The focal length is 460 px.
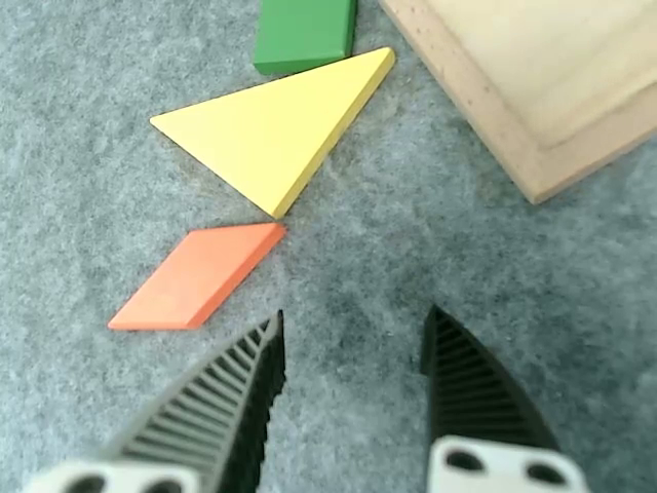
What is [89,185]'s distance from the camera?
19.8cm

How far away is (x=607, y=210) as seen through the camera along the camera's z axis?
13.4cm

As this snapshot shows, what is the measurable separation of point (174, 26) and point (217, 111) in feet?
0.187

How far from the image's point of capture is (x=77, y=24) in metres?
0.218

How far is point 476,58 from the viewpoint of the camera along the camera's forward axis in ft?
0.495

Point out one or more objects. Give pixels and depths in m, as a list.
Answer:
- yellow triangle (273,133): 0.162 m
- orange parallelogram (195,277): 0.164 m

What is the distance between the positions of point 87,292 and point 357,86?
0.133 m

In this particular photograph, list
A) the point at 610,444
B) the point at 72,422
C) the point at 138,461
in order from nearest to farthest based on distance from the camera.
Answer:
the point at 138,461
the point at 610,444
the point at 72,422

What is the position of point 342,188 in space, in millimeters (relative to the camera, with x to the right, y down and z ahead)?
(5, -21, 160)

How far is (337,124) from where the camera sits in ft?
0.512

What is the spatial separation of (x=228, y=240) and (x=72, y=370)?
0.280 feet

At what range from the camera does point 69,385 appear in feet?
0.599

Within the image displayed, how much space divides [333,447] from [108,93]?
17.2 cm

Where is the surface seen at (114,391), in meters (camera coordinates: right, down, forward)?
(-0.080, 0.054, 0.176)

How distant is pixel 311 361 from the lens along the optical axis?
153 mm

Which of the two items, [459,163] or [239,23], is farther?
[239,23]

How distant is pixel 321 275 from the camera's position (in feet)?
0.516

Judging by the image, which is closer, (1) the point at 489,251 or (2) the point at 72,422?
(1) the point at 489,251
